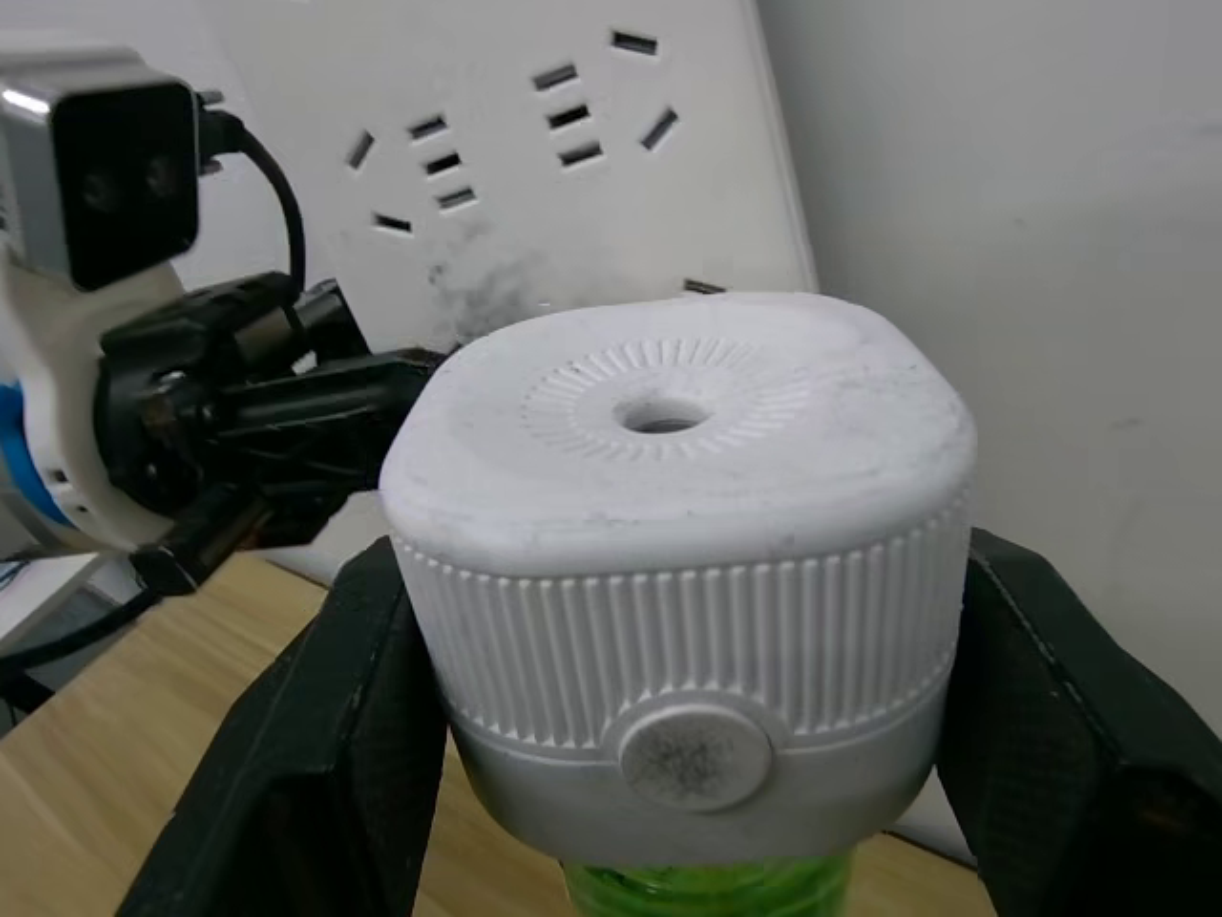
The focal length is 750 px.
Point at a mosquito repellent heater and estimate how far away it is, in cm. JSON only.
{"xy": [673, 572], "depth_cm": 5.9}
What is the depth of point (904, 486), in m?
0.060
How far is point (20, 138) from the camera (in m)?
0.138
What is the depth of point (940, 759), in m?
0.081
